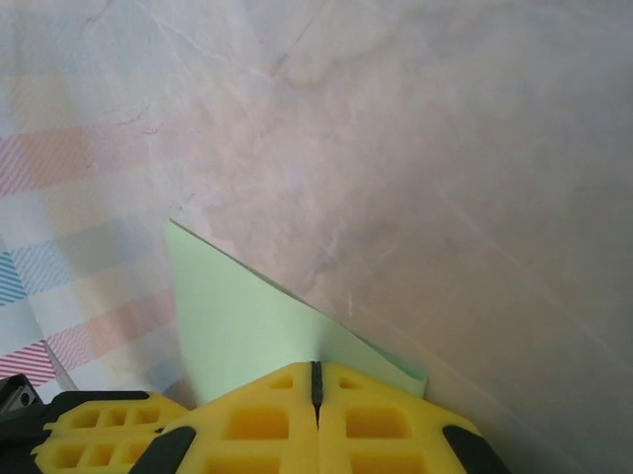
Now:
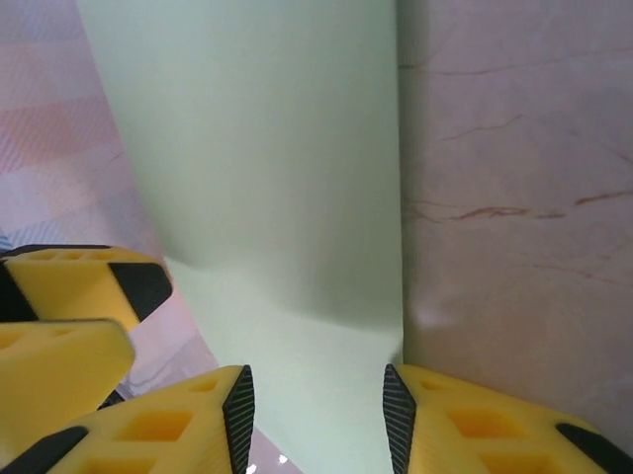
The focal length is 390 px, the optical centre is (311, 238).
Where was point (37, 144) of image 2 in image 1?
[71, 253]
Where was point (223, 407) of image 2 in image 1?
on the gripper
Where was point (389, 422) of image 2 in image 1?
on the gripper
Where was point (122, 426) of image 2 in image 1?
on the gripper
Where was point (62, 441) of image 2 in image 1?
on the gripper
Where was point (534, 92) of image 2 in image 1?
out of view
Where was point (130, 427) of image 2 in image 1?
on the gripper
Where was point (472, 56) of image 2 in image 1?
out of view
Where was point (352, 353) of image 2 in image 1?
out of view
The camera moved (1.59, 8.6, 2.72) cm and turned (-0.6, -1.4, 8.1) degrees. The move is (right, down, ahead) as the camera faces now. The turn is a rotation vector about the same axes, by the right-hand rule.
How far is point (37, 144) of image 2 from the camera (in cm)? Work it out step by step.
Match in image 1: (71, 253)
Lens distortion: small
With the camera's turn undone = (71, 253) rotated by (0.6, 1.4, -8.1) degrees = (88, 281)
Shift in y = 281 - 144 = 137 px
Pixels from centre = 281 - 238 = 43 px
Depth = (focal length * move down - pixels from centre * move ahead) / shift = (390 * 8.6 - 43 * 2.72) / 137 = (3354 - 116.96) / 137 = 3237.04 / 137 = 23.6 cm
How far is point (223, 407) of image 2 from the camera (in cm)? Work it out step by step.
Match in image 1: it moves with the camera, so can't triangulate
Depth ~ 6.9 cm
